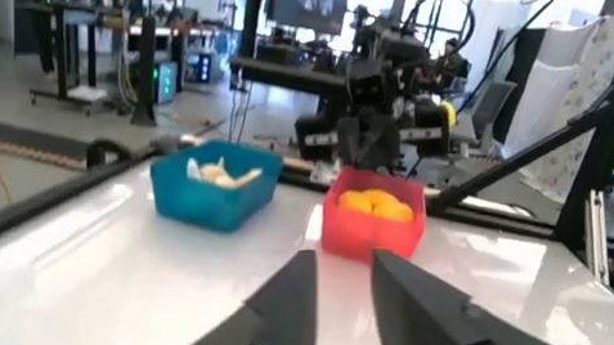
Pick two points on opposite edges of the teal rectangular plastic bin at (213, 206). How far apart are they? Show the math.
Physical size ≈ 17.8 cm
Opposite edges: (151, 165), (271, 198)
Size in the image = √((271 - 151)² + (198 - 165)²) = 124 px
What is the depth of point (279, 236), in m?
0.543
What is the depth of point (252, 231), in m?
0.541
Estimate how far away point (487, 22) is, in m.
4.228
